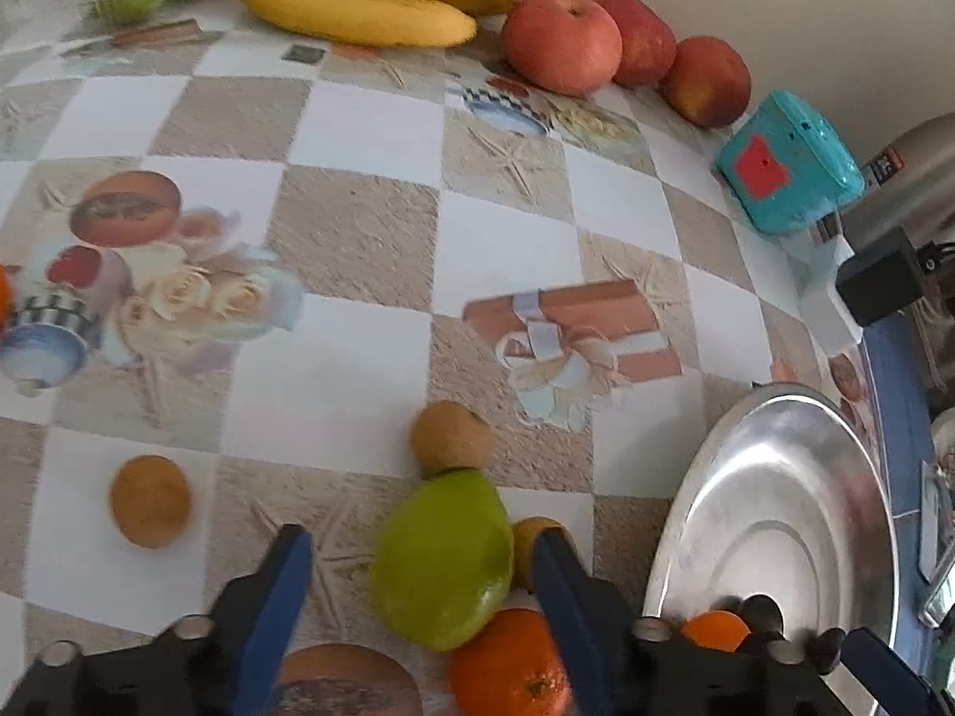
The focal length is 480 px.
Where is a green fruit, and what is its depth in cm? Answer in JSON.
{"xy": [441, 568], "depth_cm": 11.9}
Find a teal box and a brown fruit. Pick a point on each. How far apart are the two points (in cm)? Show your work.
Teal box: at (785, 164), depth ≈ 21.4 cm
Brown fruit: at (450, 437), depth ≈ 14.2 cm
Gap in the image plane ≈ 28.3 cm
Depth gap = 21.4 - 14.2 = 7.2 cm
Straight-line distance = sqrt(gap in the image plane^2 + depth gap^2) = sqrt(28.3^2 + 7.2^2) = 29.2 cm
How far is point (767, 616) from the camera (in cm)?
15.2
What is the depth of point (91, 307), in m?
0.147
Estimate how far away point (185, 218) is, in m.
0.165
